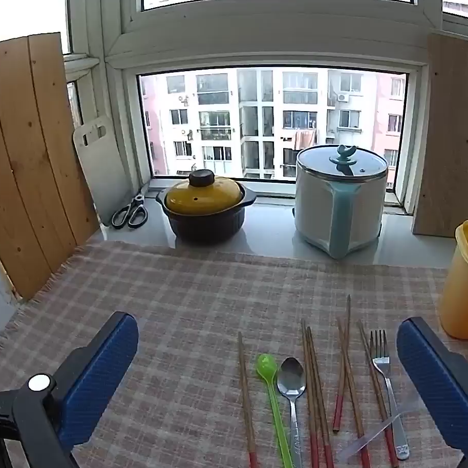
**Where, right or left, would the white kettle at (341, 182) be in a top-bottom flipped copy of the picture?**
right

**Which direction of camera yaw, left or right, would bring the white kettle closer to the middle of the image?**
right

